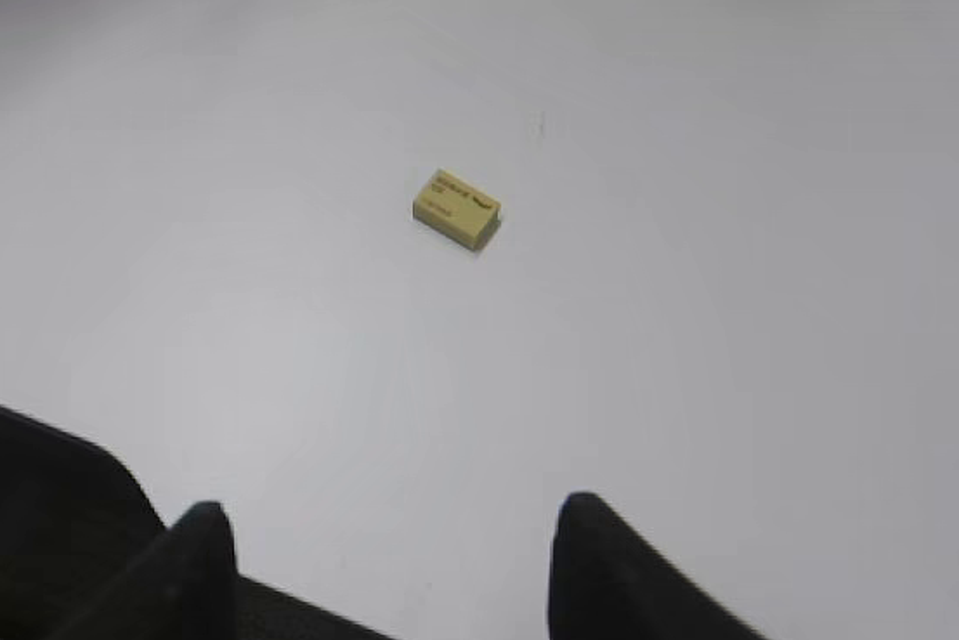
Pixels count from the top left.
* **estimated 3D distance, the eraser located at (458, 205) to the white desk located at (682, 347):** 11.0 centimetres
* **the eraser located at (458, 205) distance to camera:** 36.0 centimetres
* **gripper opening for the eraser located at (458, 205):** 2.4 centimetres
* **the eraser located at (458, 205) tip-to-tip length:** 3.8 centimetres
